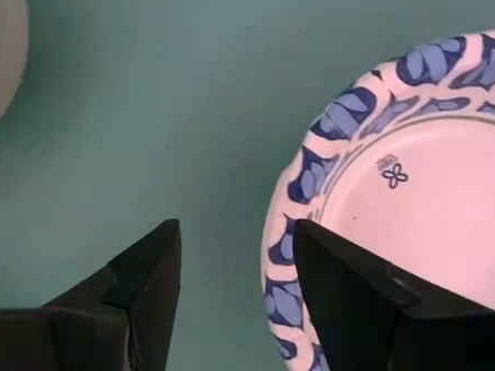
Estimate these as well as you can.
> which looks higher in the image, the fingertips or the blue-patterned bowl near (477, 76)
In the image, the blue-patterned bowl near (477, 76) appears higher than the fingertips.
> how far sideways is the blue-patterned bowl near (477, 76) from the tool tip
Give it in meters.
Probably 0.102 meters right.
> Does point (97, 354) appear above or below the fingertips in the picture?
Point (97, 354) appears below the fingertips in the picture.
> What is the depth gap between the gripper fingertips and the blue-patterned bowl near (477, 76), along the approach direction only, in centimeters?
5.4 centimeters in the pointing direction.
